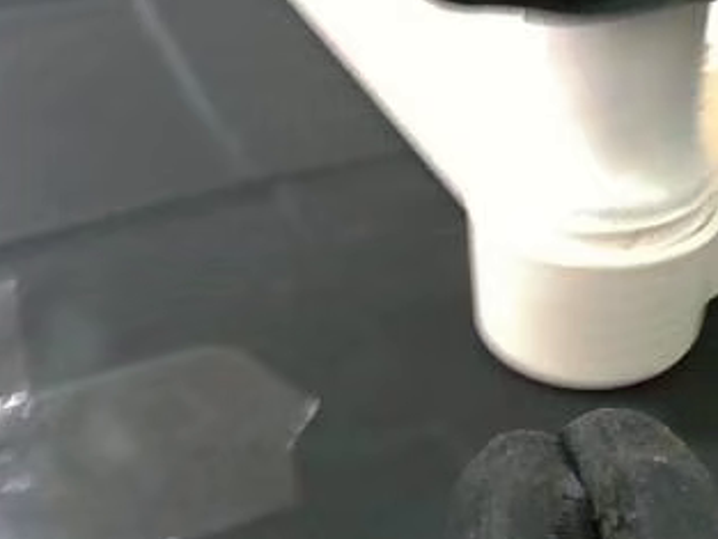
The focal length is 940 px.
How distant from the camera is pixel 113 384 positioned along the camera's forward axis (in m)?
0.213

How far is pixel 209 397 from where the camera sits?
8.09 inches

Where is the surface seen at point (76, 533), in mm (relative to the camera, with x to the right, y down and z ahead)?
(-51, 49, 179)

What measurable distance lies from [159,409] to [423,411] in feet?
0.182

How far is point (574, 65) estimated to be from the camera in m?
0.162

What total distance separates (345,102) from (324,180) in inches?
1.95

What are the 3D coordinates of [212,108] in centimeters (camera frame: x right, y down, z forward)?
(-4.5, -5.0, 31.7)

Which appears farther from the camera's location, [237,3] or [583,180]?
[237,3]

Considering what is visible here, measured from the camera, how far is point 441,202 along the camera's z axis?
0.857ft

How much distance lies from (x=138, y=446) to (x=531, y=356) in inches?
3.22

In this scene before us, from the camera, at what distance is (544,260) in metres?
0.176

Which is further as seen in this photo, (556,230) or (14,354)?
(14,354)

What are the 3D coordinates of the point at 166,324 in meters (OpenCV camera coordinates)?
(-0.044, 0.013, 0.228)

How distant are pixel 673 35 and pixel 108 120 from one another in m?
0.208

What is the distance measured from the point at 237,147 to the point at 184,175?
20 millimetres

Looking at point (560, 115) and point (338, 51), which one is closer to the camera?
point (560, 115)

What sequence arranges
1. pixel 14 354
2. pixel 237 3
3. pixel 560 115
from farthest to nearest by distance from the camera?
1. pixel 237 3
2. pixel 14 354
3. pixel 560 115

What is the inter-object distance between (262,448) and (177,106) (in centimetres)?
16.0

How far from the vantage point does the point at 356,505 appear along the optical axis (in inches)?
7.00

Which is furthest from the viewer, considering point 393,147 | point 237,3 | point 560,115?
point 237,3

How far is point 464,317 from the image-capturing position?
0.720 ft

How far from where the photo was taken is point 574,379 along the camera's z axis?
0.193m

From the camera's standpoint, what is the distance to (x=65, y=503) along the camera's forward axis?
0.186 metres
